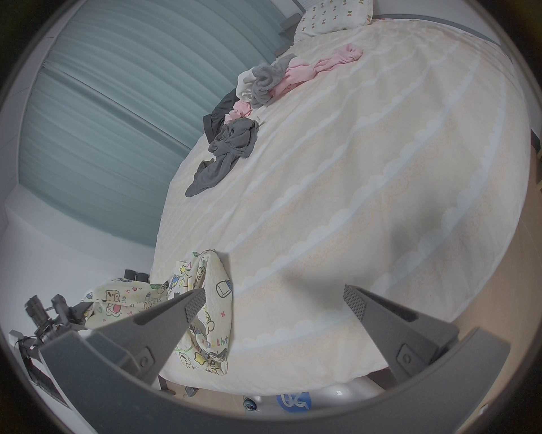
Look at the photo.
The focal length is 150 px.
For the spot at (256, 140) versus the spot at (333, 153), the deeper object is the spot at (256, 140).
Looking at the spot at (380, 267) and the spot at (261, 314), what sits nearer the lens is the spot at (380, 267).
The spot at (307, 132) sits 0.23 m from the camera.
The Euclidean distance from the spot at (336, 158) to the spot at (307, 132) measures 0.09 m.
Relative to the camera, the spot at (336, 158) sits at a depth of 0.17 m.
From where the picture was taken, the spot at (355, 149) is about 0.16 m away.
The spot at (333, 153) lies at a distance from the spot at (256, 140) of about 0.23 m.
